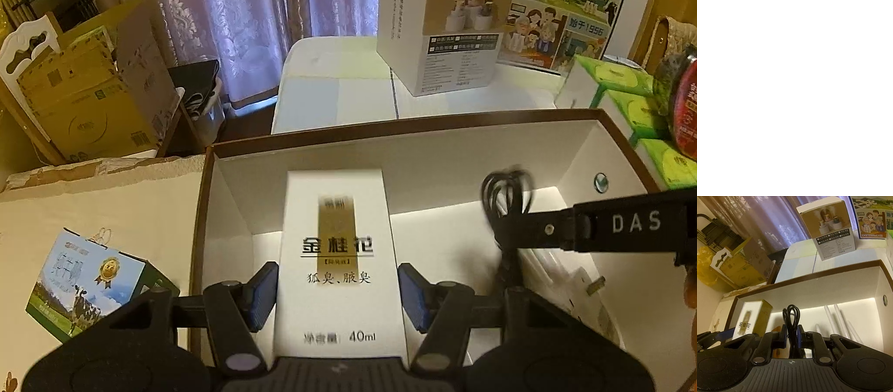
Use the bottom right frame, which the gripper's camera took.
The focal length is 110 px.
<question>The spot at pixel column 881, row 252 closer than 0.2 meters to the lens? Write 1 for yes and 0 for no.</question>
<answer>0</answer>
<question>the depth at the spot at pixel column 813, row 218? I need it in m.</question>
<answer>0.251 meters</answer>
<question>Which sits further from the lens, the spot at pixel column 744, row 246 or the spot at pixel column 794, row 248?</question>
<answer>the spot at pixel column 744, row 246</answer>
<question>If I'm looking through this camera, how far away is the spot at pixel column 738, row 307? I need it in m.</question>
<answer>0.278 meters</answer>
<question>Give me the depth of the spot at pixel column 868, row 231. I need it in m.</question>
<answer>0.304 meters</answer>
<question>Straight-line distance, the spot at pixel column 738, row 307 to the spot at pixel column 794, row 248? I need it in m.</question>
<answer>0.366 meters</answer>
